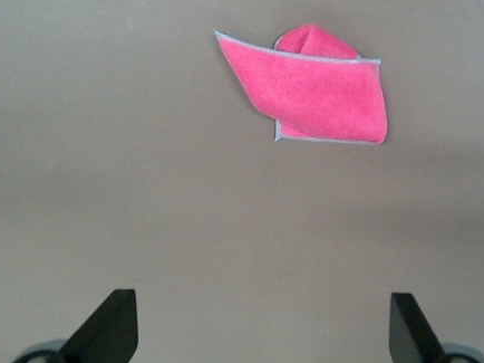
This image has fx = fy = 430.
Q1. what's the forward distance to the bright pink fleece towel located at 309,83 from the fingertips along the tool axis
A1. 35.5 centimeters

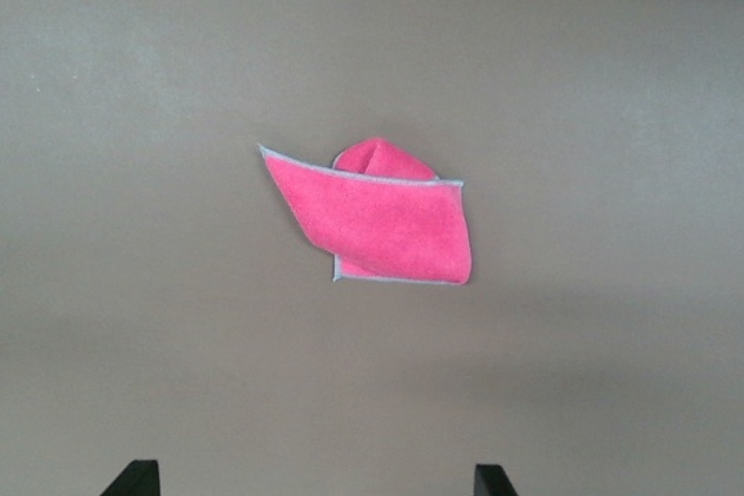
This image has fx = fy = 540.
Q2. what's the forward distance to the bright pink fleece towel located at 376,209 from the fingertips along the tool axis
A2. 36.0 centimeters

